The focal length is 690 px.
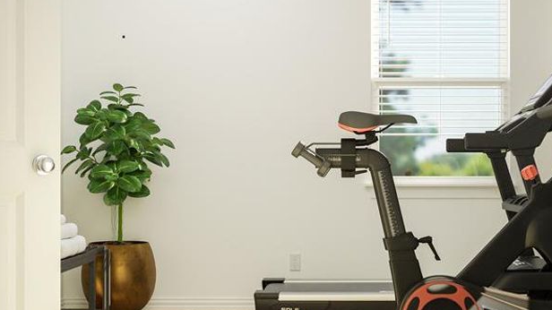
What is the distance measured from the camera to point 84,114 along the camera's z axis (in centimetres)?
445

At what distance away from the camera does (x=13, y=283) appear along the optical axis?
242 cm

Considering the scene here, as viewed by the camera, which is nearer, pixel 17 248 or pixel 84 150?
pixel 17 248

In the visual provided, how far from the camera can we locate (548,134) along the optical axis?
452 centimetres

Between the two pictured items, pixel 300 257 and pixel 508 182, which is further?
pixel 300 257

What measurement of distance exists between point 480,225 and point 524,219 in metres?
2.29

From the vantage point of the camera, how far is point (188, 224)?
4.77 m

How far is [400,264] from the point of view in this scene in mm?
2440

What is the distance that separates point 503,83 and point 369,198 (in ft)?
3.97

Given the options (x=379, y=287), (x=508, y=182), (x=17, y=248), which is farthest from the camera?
(x=379, y=287)

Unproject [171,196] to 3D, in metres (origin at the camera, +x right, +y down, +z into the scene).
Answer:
(-0.71, 0.29, 4.79)

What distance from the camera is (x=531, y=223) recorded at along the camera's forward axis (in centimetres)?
237

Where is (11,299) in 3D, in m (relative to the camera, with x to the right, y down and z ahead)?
(-0.90, 0.49, 2.41)

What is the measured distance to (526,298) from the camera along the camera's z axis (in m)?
2.38

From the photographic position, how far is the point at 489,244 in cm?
243

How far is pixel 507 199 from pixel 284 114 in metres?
2.14

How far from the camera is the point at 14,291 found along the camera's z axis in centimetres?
242

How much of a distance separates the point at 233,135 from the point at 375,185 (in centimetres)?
235

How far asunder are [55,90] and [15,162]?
29cm

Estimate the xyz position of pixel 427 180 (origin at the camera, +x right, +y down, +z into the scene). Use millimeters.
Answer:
(1038, 174, 4648)

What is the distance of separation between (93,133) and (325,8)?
1.75 meters

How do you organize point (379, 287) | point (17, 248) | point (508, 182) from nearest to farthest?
1. point (17, 248)
2. point (508, 182)
3. point (379, 287)

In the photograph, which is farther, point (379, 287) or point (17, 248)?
point (379, 287)
